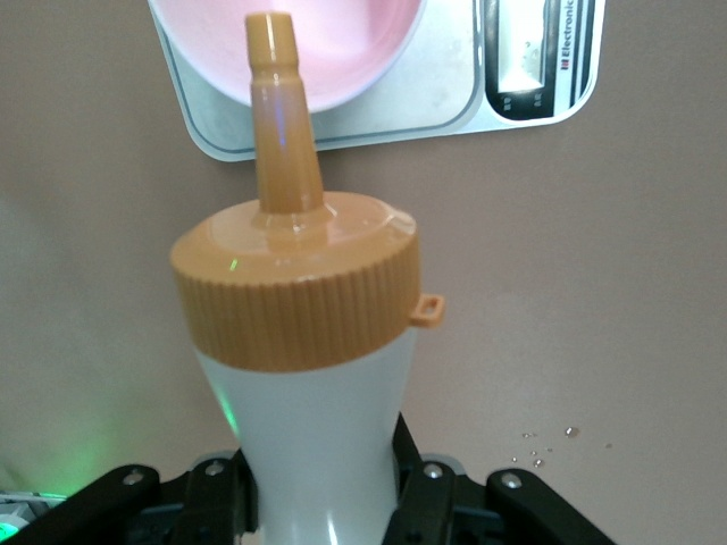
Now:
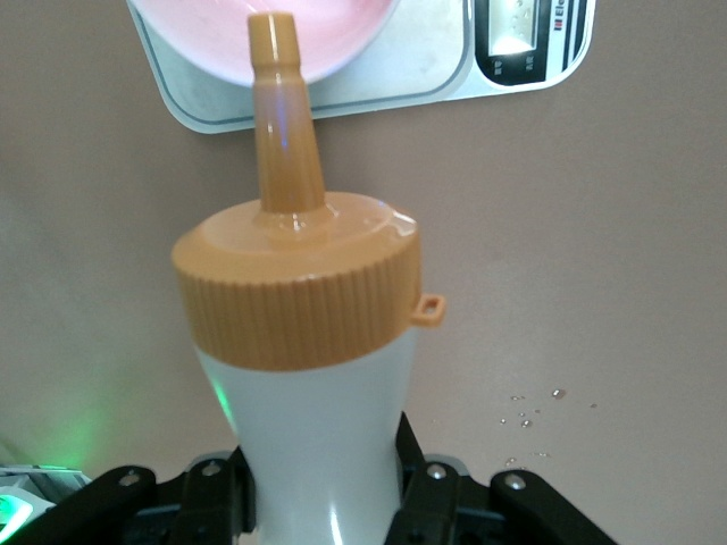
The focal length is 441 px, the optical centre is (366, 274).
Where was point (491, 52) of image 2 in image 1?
[500, 89]
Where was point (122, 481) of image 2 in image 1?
on the gripper
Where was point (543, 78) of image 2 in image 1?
[551, 114]
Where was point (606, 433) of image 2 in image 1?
[622, 475]
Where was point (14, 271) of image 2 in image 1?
[33, 293]
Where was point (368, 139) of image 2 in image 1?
[381, 170]
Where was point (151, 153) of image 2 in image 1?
[173, 181]
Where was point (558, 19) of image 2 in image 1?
[564, 60]
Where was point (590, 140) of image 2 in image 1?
[598, 174]
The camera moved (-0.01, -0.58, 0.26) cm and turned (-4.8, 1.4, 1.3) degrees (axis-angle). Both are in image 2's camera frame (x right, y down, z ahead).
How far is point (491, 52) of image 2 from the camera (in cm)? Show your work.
Same point in image 1: (500, 89)
Lens distortion: small
With the camera's turn undone = (500, 89) rotated by (4.8, -1.4, -1.3) degrees = (489, 42)
Parallax in y = 42 - 52 = -10 px
Pixels from centre = 42 - 274 = -232 px
Depth = (focal length * move down - pixels from centre * move ahead) / parallax = (441 * (-0.58) - (-232) * 0.26) / (-10) = (-255.78 - (-60.32)) / (-10) = -195.46 / (-10) = 19.5 cm
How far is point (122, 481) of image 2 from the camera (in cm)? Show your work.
Same point in image 1: it moves with the camera, so can't triangulate
Depth ≈ 10.5 cm
